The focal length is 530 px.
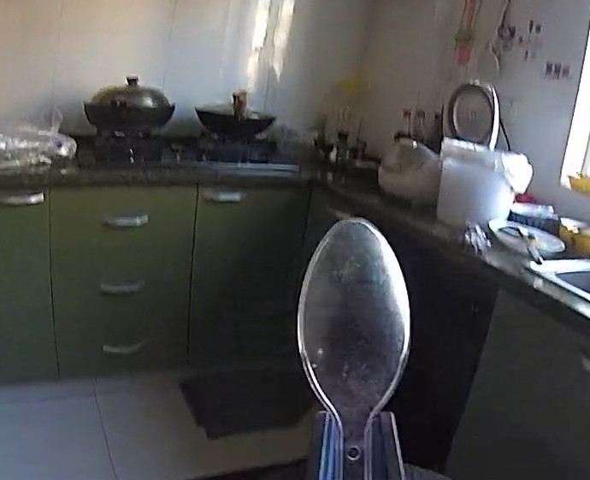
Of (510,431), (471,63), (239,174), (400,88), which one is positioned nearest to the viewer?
(510,431)

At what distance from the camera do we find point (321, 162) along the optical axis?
6.558ft

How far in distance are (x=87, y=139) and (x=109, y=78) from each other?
260 millimetres

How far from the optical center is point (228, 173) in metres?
1.68

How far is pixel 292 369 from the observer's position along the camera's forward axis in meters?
2.01

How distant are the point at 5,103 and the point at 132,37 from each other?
0.55 m

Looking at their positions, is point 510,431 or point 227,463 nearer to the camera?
point 510,431

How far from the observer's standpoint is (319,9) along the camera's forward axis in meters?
2.20

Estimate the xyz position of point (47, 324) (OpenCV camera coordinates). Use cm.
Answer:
(-81.6, 25.4, 157.4)

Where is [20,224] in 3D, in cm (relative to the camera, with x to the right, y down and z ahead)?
(-82.7, -6.6, 143.7)

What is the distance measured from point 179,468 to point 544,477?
1041 millimetres

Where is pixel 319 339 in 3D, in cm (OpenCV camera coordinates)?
(0.6, 2.6, 13.8)

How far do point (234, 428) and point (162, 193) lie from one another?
0.80 meters

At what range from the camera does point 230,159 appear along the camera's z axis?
1818 millimetres

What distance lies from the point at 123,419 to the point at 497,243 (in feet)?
4.24

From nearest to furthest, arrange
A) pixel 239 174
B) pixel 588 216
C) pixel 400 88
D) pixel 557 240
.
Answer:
pixel 557 240 → pixel 588 216 → pixel 239 174 → pixel 400 88

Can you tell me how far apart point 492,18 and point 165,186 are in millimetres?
1301

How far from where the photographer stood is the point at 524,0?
1603 millimetres

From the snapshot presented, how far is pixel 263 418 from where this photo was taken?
1.72 m

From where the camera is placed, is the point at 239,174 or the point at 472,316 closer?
the point at 472,316

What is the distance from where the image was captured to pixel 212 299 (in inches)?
71.03

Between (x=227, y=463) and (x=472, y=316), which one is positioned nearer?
(x=472, y=316)

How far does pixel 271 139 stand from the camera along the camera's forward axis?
2226 millimetres
